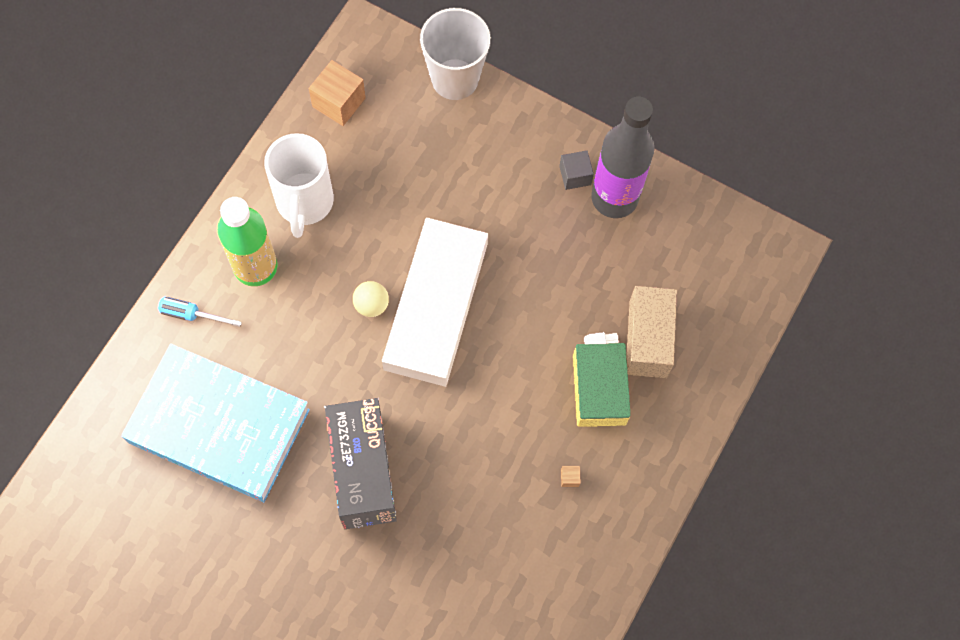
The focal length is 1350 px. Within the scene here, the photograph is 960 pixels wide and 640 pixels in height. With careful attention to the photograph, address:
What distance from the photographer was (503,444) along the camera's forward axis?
1.59m

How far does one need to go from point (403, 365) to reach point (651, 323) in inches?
11.59

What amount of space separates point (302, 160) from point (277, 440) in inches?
13.85

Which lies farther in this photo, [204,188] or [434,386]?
[204,188]

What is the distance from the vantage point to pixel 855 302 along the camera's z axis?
2.57m

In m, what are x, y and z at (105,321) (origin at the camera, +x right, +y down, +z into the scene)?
(-0.701, 0.003, 2.533)

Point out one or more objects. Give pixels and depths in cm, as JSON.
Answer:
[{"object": "box", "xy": [651, 331], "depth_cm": 158.3}, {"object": "bottle", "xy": [246, 243], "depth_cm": 153.4}]

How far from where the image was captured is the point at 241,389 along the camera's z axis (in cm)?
157.4

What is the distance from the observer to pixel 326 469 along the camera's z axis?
1577mm

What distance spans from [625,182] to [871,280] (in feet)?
3.80

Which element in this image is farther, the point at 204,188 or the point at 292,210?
the point at 204,188

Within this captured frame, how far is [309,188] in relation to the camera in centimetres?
158.7

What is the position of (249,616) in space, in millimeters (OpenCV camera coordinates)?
(-259, 333, 1520)

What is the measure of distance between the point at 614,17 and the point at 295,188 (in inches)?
53.89

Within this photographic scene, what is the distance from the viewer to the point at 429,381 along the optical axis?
161.0 centimetres

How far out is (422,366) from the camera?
5.190 feet

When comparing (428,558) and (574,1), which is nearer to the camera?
(428,558)

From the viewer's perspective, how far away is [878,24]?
2777 millimetres
